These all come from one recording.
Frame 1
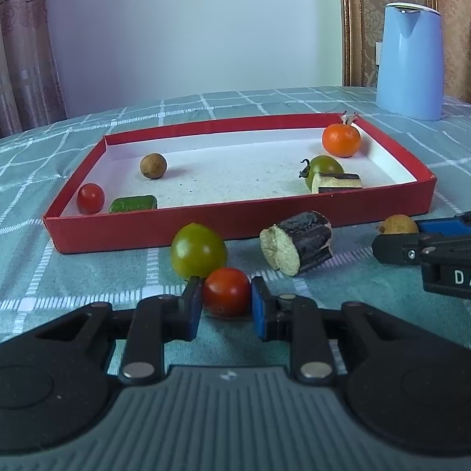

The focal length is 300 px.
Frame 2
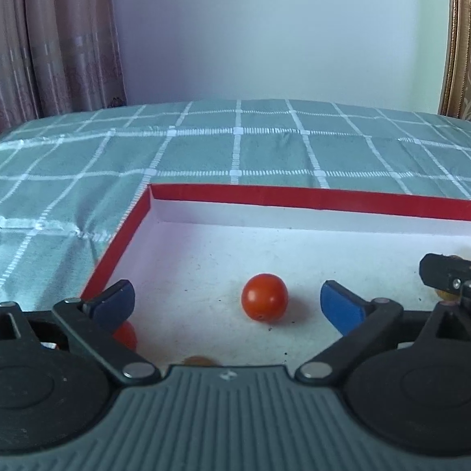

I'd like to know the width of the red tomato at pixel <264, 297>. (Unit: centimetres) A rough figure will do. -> about 3 cm
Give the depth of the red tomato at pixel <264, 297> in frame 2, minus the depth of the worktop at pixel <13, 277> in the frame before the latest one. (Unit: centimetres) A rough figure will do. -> -3 cm
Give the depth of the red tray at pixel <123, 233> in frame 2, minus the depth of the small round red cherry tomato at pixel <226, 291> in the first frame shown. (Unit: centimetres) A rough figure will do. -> 5 cm
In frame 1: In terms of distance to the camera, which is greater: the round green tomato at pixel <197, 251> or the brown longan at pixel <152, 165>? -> the brown longan
